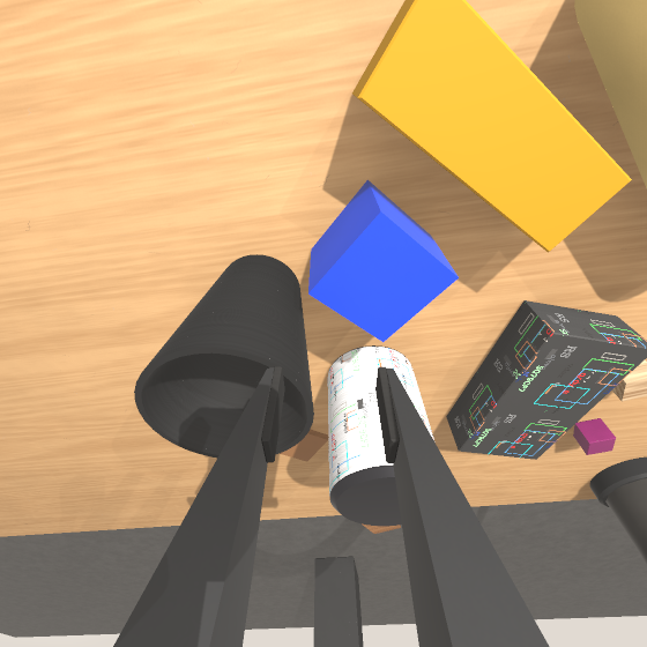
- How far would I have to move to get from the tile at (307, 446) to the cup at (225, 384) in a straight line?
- Approximately 17.8 centimeters
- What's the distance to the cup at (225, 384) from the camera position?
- Approximately 20.3 centimeters
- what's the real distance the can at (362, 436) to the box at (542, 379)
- Approximately 14.3 centimeters
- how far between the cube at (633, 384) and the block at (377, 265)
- Approximately 25.5 centimeters
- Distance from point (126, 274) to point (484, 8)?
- Approximately 25.0 centimeters
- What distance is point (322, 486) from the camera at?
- Approximately 41.4 centimeters
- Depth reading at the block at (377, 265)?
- Approximately 16.3 centimeters
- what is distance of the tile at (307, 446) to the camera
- Approximately 34.8 centimeters
